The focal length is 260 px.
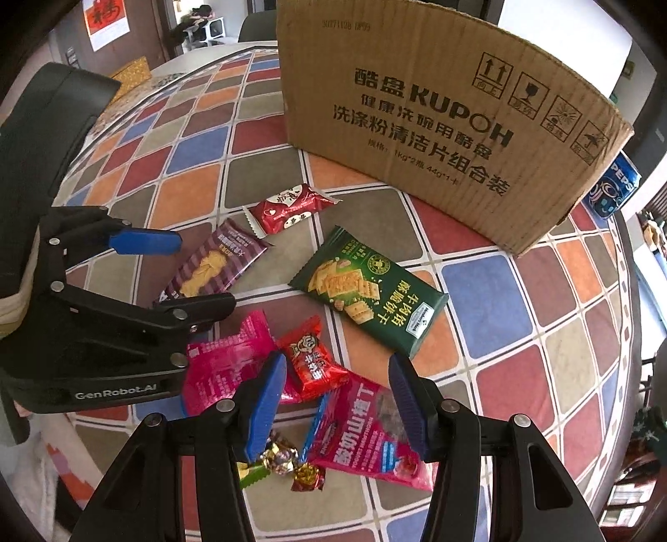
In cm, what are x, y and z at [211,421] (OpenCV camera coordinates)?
(-3.9, 4.2, 6.6)

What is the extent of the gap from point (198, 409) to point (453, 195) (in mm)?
207

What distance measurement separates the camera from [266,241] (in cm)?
17.2

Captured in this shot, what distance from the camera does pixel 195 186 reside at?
7.70 inches

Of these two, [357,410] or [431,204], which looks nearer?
[357,410]

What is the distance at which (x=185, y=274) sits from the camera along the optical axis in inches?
5.93

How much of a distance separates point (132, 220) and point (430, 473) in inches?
11.94

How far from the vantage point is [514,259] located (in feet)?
0.570

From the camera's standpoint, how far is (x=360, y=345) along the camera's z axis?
14.5 centimetres

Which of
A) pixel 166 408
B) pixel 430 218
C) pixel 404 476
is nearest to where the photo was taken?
pixel 404 476

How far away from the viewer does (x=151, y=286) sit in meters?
0.155

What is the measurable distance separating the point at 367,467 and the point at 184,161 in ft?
0.995

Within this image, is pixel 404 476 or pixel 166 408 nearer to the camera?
pixel 404 476

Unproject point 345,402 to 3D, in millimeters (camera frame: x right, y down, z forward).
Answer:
(4, 58, 121)

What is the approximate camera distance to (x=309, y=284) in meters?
0.151

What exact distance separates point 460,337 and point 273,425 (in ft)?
0.406

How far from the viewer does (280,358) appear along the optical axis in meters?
0.110
